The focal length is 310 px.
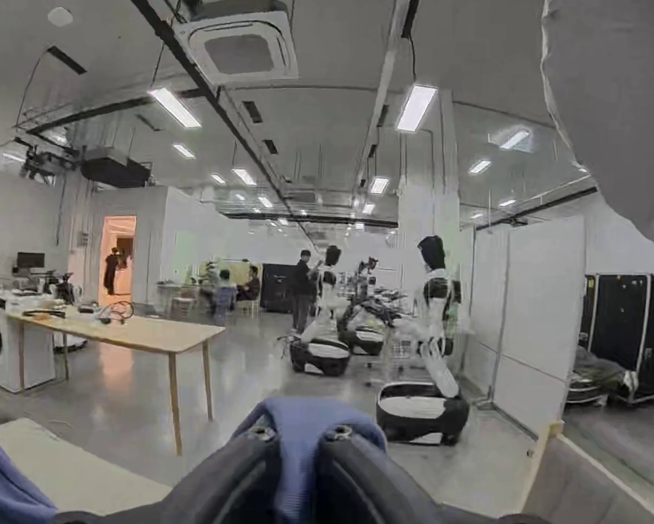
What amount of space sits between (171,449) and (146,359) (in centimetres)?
214.4

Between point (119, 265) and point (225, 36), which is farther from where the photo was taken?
point (119, 265)

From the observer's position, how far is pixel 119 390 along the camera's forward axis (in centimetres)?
226.1

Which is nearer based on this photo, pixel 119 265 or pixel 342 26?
pixel 342 26

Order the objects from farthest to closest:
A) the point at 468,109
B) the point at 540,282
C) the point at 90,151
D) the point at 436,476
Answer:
the point at 468,109
the point at 90,151
the point at 540,282
the point at 436,476

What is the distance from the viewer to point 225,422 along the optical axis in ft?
6.96

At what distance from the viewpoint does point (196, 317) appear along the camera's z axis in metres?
6.24

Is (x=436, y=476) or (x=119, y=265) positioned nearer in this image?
(x=436, y=476)

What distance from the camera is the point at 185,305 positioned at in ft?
20.32

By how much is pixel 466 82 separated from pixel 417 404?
19.079ft

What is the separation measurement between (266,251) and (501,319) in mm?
6704

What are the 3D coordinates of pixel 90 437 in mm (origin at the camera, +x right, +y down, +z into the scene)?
(-1602, 1181, 1430)

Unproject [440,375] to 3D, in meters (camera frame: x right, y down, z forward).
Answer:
(0.864, 0.829, 2.095)

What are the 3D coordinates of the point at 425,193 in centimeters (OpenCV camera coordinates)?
(188.0, -130.2, 559.4)

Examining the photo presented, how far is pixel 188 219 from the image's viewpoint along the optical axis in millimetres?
7372

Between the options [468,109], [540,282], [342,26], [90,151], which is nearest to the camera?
[540,282]

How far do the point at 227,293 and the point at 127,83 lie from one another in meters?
5.11

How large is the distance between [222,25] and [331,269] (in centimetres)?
281.6

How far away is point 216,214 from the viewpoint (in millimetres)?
8381

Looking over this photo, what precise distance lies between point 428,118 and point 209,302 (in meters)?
6.00

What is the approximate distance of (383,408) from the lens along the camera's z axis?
6.817 ft

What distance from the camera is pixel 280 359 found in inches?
160.20

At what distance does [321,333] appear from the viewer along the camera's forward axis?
3.81 m
